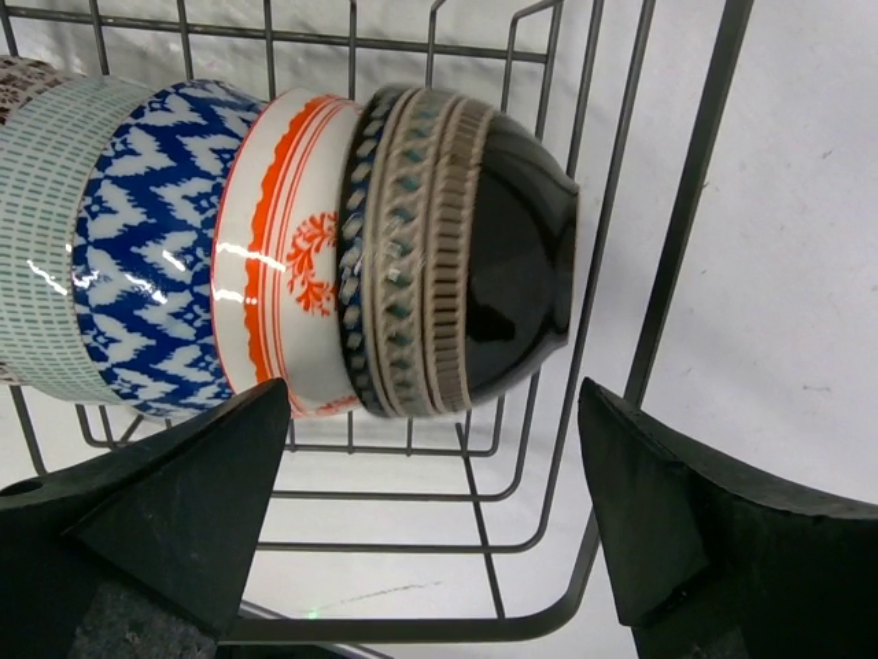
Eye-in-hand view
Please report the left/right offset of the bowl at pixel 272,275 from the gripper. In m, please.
Left: 0.040m

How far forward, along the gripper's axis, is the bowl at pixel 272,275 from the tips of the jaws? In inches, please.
0.7in

